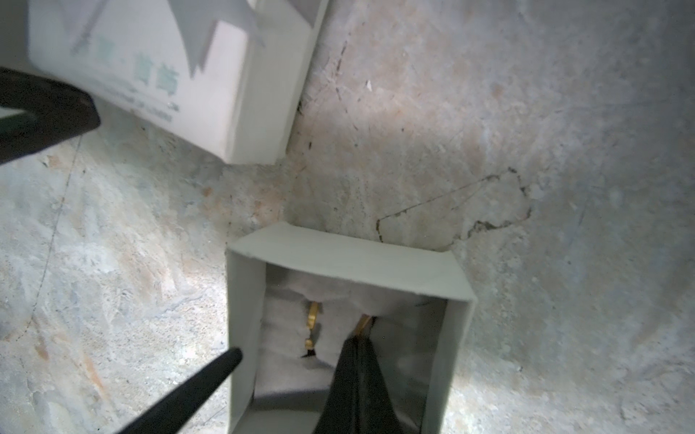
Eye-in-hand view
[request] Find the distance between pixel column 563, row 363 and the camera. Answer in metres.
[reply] 0.096 metres
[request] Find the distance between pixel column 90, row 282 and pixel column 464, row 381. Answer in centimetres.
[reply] 20.3 centimetres
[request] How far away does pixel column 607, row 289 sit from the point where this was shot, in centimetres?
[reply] 8.9 centimetres
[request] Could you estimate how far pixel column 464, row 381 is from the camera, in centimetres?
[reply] 10.5 centimetres
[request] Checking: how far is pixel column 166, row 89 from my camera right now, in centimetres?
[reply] 6.6 centimetres
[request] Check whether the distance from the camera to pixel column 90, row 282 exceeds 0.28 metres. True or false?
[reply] false
